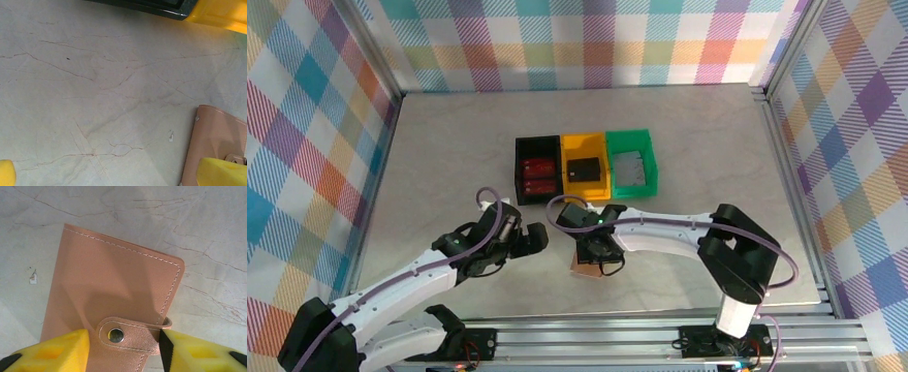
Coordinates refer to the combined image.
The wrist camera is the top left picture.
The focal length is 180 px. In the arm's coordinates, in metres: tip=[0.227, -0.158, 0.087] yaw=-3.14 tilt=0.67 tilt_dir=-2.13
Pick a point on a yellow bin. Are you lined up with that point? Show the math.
Yellow bin: pixel (227, 10)
Spot straight below the gripper: (73, 148)
Error right in the picture ≈ 0.141 m
Error up in the picture ≈ 0.129 m
Picture right, in the arm's axes = (cos(yaw), sin(yaw)) = (cos(-3.14), sin(-3.14)) = (-1.000, -0.002)
Picture up, in the arm's axes = (-sin(yaw), cos(yaw)) = (0.002, -1.000)
Move = error right × picture right + error up × picture up = 0.141 × (-1.000, -0.002) + 0.129 × (0.002, -1.000) = (-0.141, -0.129) m
New position = tip + move = (0.227, -0.158) + (-0.141, -0.129) = (0.086, -0.287) m
Distance to move = √((-0.141)² + (-0.129)²) = 0.191 m
Lined up (within 0.02 m)? 0.191 ≥ 0.02, so no
